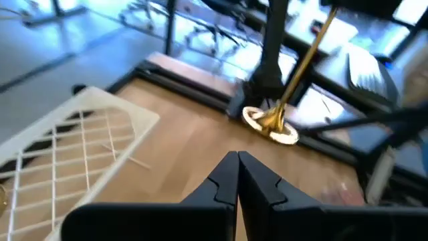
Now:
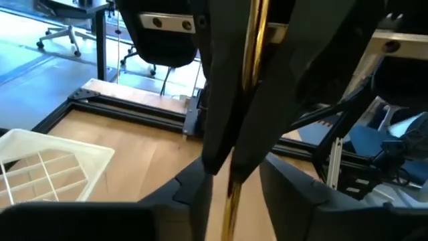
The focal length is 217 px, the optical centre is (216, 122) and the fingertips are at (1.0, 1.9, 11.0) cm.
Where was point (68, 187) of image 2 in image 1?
[121, 138]
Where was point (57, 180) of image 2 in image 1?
[114, 131]
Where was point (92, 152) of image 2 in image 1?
[142, 114]
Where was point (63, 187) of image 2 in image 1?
[117, 138]
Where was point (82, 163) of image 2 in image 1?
[133, 122]
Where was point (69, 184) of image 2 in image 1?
[122, 136]
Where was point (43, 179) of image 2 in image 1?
[105, 128]
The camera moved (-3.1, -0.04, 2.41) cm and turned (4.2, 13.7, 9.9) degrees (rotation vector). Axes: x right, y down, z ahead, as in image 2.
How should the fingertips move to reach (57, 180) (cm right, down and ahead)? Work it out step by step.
Same point in image 1: (114, 131)
Lens distortion: small, but the shift is too small to rely on once the turn is undone
Estimated depth ≈ 26.2 cm
Right of the camera ≈ -19.4 cm
Down from the camera ≈ 7.1 cm
Offset = (right, down, depth) − fingertips = (-19.4, 7.1, 26.2) − (1.0, 1.9, 11.0) = (-20.4, 5.2, 15.2) cm
Between the fingers? no
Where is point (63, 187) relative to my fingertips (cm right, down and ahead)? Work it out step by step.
Same point in image 1: (117, 138)
Lens distortion: small, but the shift is too small to rely on once the turn is undone
Estimated depth ≈ 25.5 cm
Right of the camera ≈ -18.2 cm
Down from the camera ≈ 7.7 cm
Offset = (right, down, depth) − fingertips = (-18.2, 7.7, 25.5) − (1.0, 1.9, 11.0) = (-19.2, 5.8, 14.5) cm
Between the fingers? no
